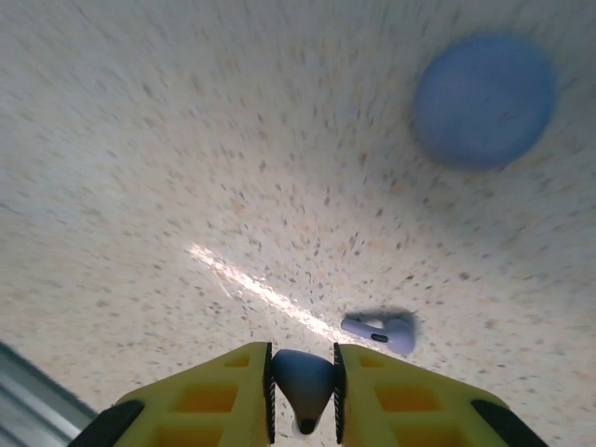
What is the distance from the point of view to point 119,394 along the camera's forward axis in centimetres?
21.8

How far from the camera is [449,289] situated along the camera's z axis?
0.161 m

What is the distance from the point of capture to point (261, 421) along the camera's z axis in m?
0.068

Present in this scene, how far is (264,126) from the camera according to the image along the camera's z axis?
171 mm

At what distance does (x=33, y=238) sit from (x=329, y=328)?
0.606 ft

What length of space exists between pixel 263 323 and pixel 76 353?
4.99 inches

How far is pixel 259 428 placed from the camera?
6.5cm

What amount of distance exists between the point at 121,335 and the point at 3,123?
5.59 inches

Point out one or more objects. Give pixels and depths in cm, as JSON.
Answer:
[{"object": "small lavender earbud", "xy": [303, 377], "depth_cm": 8.2}, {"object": "blurred bluish round disc", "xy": [484, 101], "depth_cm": 12.8}]

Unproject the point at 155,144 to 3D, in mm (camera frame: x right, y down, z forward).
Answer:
(-75, -43, 188)

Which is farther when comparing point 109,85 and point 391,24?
point 109,85

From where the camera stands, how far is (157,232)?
19.5 cm

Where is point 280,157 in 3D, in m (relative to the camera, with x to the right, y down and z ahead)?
(-0.009, -0.033, 0.172)

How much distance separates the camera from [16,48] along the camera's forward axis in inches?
7.91

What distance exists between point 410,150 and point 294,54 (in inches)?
2.64

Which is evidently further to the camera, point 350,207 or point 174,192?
point 174,192

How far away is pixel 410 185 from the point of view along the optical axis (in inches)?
6.25
